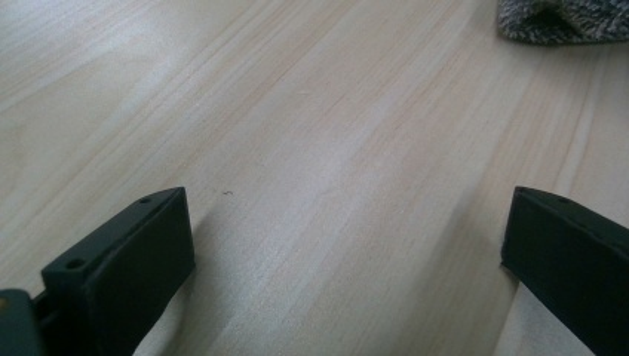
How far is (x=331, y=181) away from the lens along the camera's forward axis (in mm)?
111

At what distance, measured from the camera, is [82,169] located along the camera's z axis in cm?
11.2

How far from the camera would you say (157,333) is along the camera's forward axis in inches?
3.53

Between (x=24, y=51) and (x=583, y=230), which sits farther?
(x=24, y=51)

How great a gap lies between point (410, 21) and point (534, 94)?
0.204 ft

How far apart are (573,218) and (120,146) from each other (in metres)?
0.137

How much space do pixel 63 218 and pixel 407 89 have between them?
13.2 cm

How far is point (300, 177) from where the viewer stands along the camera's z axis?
0.112 m

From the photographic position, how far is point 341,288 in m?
0.096

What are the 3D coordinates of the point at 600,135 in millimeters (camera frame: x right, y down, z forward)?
(108, -16, 121)

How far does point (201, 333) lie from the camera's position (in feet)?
0.295

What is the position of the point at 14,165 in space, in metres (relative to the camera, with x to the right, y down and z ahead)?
(-0.106, -0.005, 0.112)

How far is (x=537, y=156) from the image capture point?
0.382ft

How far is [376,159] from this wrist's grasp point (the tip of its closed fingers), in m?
0.019

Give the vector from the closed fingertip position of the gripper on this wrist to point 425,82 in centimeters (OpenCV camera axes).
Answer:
(3.6, -4.7, 1.8)

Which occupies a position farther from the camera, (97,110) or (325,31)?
(325,31)

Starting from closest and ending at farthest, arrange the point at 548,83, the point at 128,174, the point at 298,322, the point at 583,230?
the point at 583,230
the point at 298,322
the point at 128,174
the point at 548,83

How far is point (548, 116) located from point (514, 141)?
2.1cm

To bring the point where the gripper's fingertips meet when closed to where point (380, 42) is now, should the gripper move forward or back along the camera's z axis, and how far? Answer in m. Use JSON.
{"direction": "forward", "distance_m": 0.028}

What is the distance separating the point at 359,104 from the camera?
12.6 centimetres

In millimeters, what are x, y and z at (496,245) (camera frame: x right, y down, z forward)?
(58, 21, 102)

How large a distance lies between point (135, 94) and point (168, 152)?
0.107 feet

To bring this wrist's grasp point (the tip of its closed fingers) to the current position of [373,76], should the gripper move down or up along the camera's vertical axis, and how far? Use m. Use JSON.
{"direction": "up", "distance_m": 0.050}

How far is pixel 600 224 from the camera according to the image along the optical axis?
6.7 centimetres

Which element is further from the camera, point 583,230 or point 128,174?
point 128,174

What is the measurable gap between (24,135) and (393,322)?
5.68 inches

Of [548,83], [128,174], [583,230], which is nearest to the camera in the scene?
[583,230]
